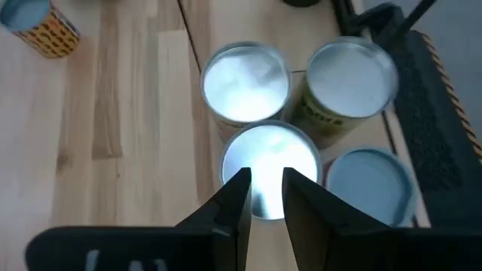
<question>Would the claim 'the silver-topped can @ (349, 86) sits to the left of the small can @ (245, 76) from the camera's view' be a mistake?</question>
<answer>yes</answer>
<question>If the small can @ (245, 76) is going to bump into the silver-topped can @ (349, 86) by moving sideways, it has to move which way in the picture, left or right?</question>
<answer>right</answer>
